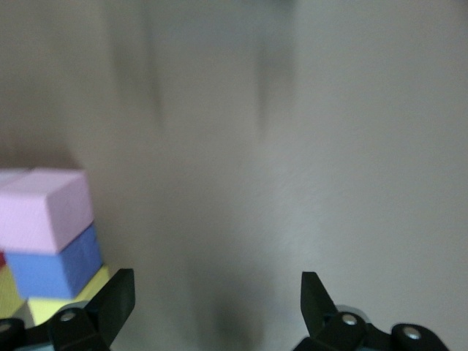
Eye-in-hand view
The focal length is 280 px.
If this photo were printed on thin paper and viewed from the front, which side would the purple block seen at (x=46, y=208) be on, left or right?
Left
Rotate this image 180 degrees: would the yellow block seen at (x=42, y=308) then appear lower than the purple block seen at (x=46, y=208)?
No
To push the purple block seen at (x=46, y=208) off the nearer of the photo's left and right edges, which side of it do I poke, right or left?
Right
